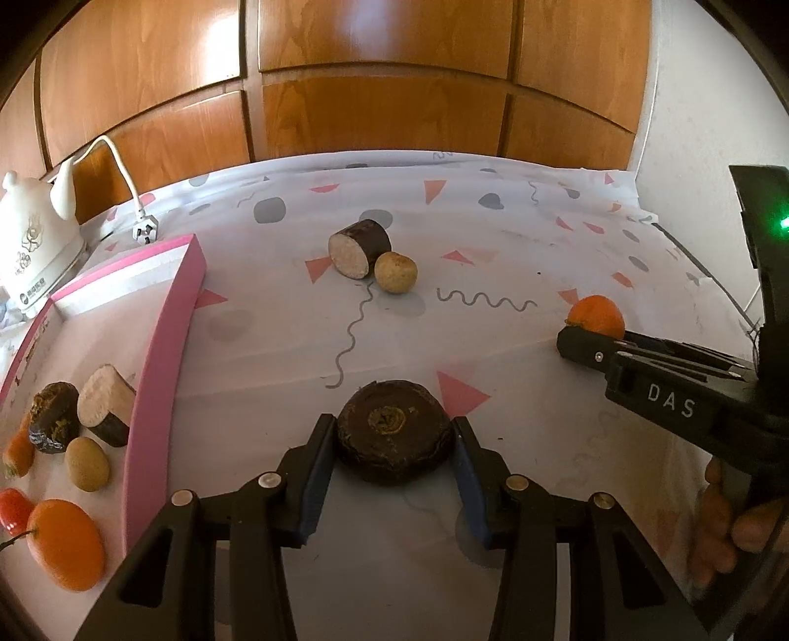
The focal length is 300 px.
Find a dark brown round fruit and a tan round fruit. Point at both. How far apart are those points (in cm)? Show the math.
Dark brown round fruit: pixel (394, 444), depth: about 9.8 cm
Tan round fruit: pixel (395, 272), depth: about 17.5 cm
Difference across the image: about 7.5 cm
Depth difference = 17.5 - 9.8 = 7.7 cm
Total distance = sqrt(difference across the image^2 + depth difference^2) = sqrt(7.5^2 + 7.7^2) = 10.7 cm
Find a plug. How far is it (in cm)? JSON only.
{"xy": [146, 229], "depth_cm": 22.8}
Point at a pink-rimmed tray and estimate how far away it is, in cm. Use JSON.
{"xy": [163, 345], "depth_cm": 11.4}
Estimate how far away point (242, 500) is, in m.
0.064
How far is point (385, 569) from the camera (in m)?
0.082
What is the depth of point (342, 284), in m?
0.191
